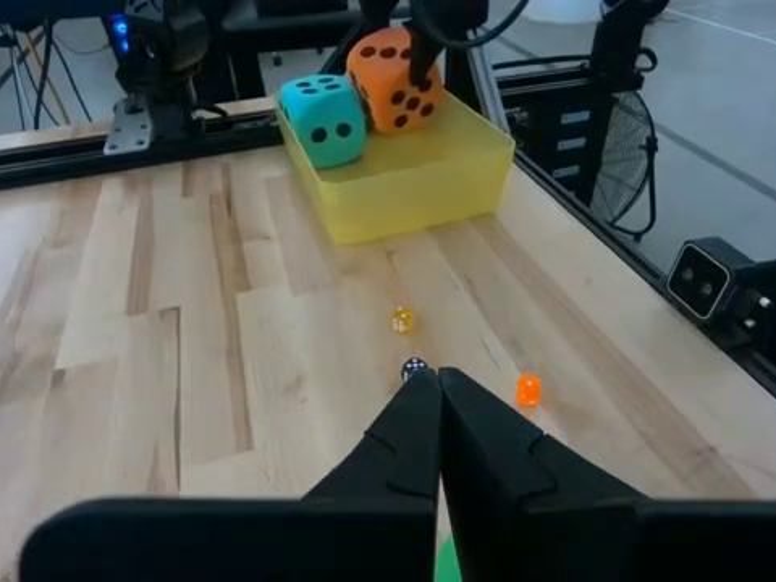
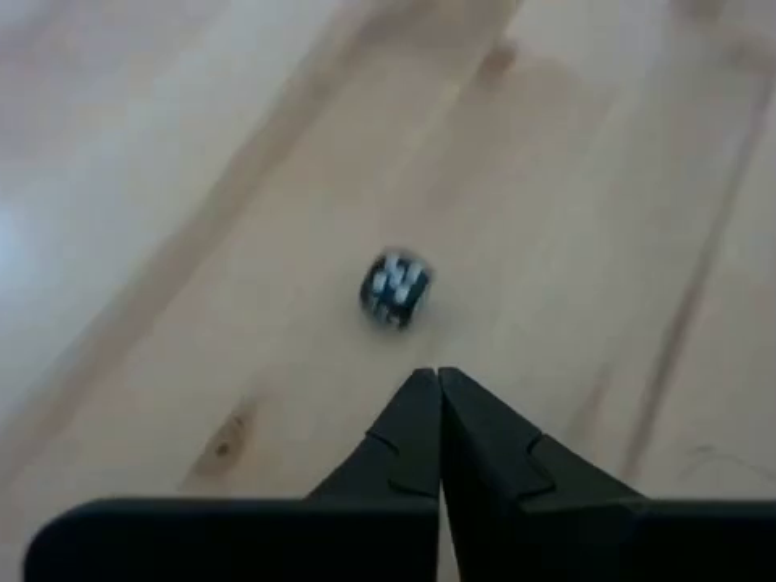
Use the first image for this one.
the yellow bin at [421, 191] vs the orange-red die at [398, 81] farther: The orange-red die
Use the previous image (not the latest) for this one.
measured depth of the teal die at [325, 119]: 0.56 metres
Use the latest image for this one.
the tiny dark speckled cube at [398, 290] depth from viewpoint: 0.12 metres
